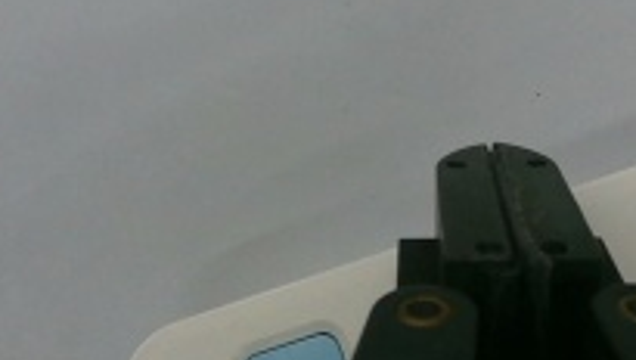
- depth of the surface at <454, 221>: 3.3 in
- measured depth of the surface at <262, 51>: 6.7 in
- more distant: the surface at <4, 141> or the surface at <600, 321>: the surface at <4, 141>
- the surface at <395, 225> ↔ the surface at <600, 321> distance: 3.3 in
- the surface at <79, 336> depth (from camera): 6.6 in
